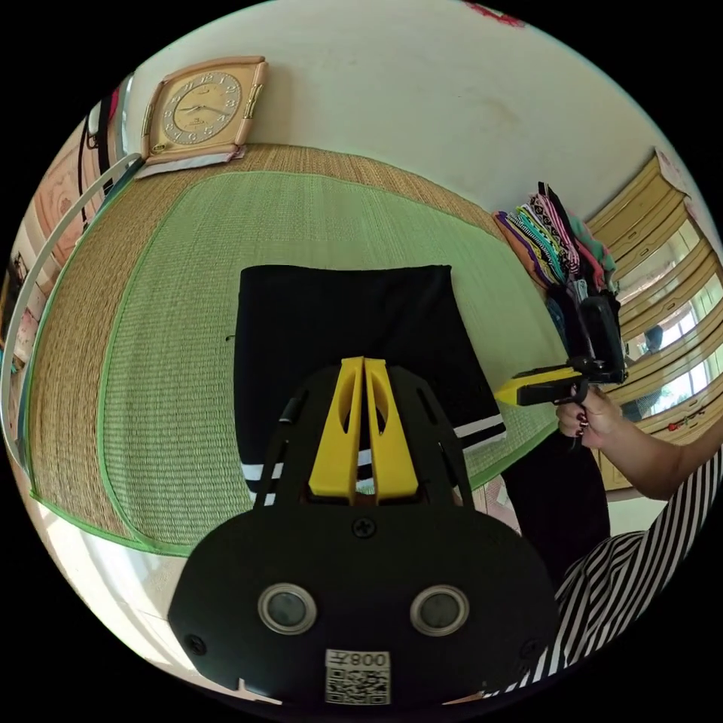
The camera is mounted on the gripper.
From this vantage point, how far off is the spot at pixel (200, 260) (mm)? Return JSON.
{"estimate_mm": 295}
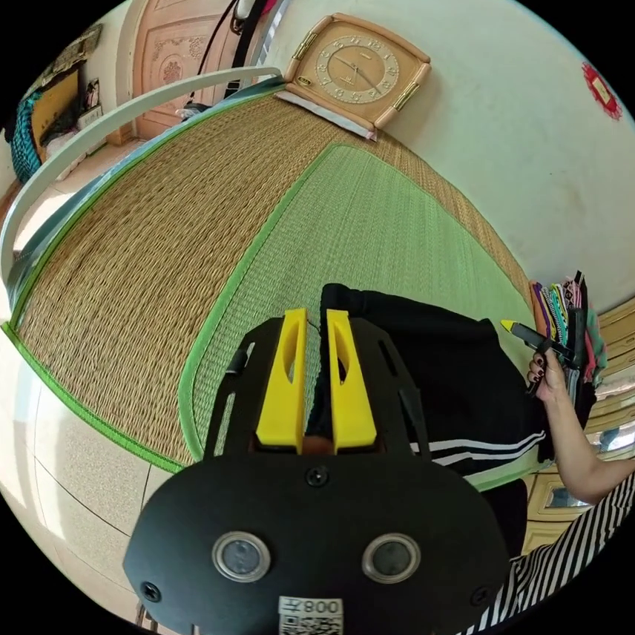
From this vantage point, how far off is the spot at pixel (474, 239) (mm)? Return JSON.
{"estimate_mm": 672}
